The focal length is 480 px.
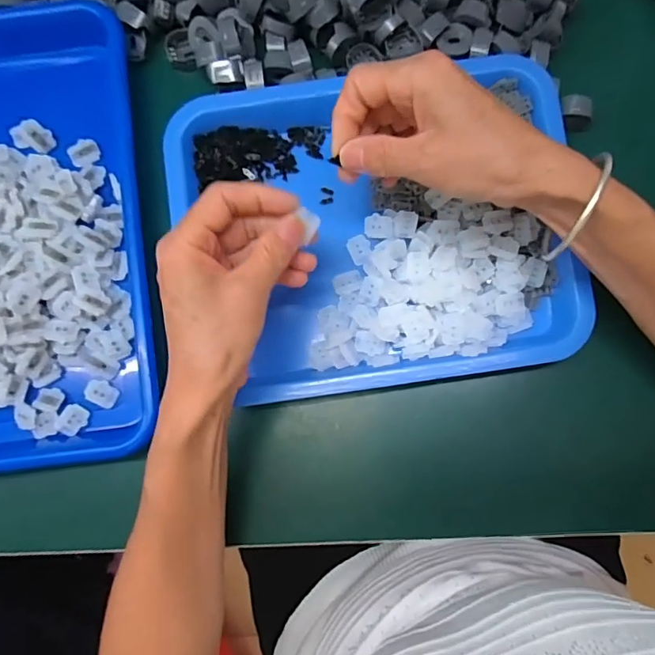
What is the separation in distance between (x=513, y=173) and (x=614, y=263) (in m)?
0.09

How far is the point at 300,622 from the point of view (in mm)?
453

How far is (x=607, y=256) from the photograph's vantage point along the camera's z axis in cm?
26.8

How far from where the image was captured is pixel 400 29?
364 mm

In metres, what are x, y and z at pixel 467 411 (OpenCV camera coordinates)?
(0.176, 0.106, 0.580)

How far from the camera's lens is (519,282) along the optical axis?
0.33 meters

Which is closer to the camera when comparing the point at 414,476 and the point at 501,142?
the point at 501,142

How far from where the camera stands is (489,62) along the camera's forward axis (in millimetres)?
356

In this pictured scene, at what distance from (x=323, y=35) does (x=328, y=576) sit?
0.47 meters

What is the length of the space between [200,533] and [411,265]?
0.22 m

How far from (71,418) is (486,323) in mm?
304

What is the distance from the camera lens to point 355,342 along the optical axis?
1.136 ft

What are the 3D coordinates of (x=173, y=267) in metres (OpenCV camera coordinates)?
(-0.078, -0.030, 0.267)

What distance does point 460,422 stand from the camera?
22.95 inches

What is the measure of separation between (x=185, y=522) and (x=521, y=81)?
0.37 meters

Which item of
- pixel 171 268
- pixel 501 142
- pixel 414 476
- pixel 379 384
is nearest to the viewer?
pixel 501 142

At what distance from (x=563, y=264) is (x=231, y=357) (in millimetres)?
236

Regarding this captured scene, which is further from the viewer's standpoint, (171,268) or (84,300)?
(84,300)

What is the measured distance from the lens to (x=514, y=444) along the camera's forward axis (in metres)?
0.54

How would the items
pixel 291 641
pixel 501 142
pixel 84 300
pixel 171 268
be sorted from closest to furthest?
1. pixel 501 142
2. pixel 171 268
3. pixel 84 300
4. pixel 291 641

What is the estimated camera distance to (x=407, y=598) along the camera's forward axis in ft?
1.21

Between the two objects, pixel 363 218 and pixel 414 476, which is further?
pixel 414 476

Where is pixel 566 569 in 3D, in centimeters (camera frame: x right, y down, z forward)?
(20.7, 21.0, 38.1)
